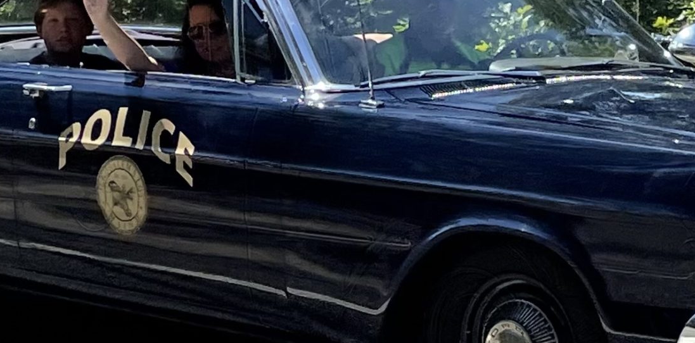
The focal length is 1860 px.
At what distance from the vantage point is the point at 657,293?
468 centimetres

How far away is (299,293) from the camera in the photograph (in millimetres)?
5559

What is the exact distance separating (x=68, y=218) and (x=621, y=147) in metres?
2.17

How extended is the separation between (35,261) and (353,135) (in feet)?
4.90

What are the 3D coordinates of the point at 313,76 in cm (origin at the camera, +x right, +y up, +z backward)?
(-10, 29, -562)

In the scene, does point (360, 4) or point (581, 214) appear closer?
point (581, 214)

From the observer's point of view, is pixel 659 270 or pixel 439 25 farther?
pixel 439 25

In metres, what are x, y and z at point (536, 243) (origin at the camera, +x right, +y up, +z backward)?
(0.50, -0.19, -4.90)

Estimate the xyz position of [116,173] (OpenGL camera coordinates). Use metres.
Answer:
(-0.74, 0.00, -5.99)

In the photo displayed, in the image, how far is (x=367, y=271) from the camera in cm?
534

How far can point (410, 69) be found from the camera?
18.8 feet

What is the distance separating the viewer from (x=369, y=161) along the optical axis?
5309 millimetres

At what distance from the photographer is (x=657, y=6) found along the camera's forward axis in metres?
21.3

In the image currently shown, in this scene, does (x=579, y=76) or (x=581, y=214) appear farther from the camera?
(x=579, y=76)

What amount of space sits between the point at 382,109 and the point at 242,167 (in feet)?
1.68

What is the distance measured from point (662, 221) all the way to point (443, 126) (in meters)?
0.79

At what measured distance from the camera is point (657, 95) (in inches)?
223

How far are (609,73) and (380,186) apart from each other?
3.76 feet

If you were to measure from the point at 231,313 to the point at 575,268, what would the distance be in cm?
138

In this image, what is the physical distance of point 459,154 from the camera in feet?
16.7

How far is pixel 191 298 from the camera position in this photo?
5869 mm
